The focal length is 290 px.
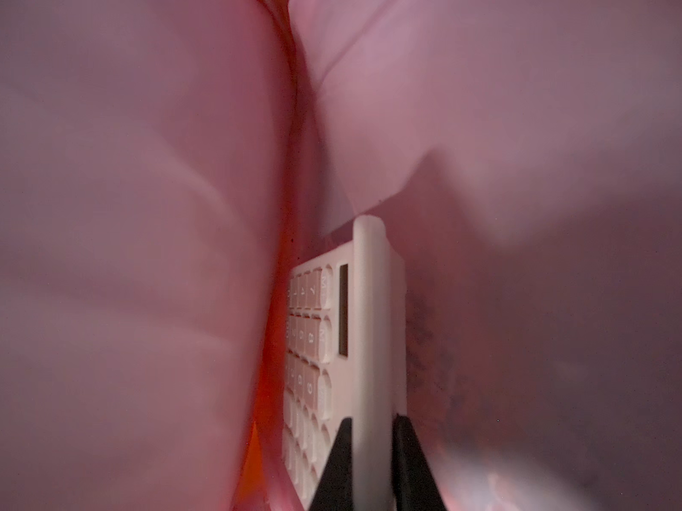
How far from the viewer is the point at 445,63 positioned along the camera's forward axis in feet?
0.310

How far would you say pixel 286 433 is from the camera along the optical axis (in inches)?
5.72

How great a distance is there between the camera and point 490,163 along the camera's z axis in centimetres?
8.6

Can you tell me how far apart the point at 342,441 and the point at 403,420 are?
0.018 m

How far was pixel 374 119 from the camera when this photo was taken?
123mm

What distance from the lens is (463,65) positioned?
0.296 feet

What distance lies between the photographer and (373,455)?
66mm

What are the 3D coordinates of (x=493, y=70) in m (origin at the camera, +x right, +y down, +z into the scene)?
(0.047, -0.052, 0.084)

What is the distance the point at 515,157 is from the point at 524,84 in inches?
0.74

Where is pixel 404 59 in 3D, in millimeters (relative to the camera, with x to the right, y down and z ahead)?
(24, -67, 106)

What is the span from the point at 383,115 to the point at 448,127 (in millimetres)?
32

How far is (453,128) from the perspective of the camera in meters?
0.093

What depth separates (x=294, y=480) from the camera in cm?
12.4

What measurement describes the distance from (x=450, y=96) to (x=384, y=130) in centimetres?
3.0

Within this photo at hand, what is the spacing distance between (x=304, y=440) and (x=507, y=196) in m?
0.111

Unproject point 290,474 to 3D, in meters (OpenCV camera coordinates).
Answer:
(-0.022, 0.091, 0.128)

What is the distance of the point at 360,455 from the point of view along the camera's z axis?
66 millimetres
